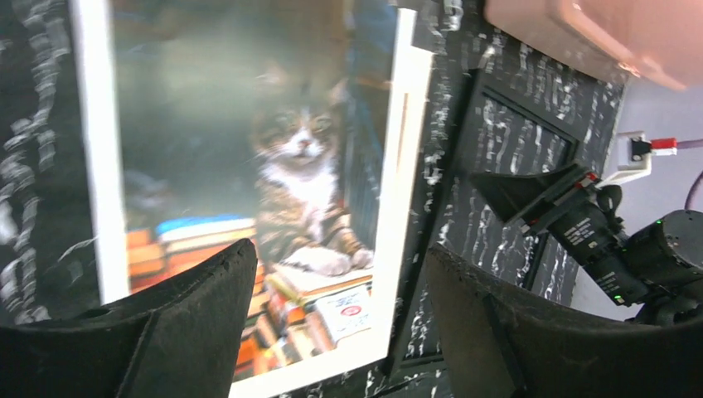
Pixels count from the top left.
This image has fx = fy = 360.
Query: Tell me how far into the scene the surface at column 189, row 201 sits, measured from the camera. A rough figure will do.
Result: 31 centimetres
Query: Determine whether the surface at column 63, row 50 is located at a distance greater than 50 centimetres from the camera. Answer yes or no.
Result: no
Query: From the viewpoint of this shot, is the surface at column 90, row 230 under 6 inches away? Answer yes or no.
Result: no
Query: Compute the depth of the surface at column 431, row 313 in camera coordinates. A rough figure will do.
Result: 54 centimetres
